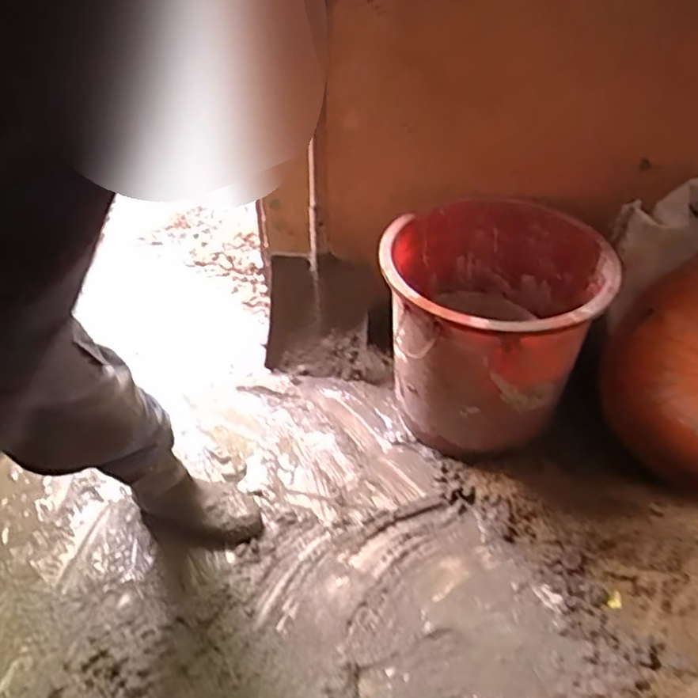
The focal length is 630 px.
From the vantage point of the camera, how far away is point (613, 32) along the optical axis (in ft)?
3.478

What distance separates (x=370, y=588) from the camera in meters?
1.066

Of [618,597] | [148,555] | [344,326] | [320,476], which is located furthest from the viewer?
[344,326]

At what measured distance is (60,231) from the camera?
1.020ft

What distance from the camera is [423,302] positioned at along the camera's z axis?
101.3cm

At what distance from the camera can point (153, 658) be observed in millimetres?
933

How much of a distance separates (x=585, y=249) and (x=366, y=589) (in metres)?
0.719

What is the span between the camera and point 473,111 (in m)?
1.236

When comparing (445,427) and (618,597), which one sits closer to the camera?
(618,597)

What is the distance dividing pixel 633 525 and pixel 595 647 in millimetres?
203

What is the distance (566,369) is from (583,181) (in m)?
0.383

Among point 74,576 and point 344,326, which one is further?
point 344,326

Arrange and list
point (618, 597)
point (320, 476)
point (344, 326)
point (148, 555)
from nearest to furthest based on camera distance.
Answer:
point (618, 597) → point (148, 555) → point (320, 476) → point (344, 326)

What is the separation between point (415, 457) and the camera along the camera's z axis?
4.166ft

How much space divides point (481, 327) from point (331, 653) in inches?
22.16

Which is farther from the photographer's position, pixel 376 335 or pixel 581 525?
pixel 376 335

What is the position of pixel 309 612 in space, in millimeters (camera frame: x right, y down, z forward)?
(-65, 437, 1039)

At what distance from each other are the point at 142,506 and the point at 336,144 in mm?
779

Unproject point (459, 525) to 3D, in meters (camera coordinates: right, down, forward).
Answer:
(0.202, 0.322, 1.146)

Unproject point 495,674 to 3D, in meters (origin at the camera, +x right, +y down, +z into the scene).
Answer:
(0.223, 0.496, 0.955)

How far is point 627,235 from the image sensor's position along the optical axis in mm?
1110

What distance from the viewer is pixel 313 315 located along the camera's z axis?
1.411 metres

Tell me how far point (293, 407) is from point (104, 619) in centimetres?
54.0
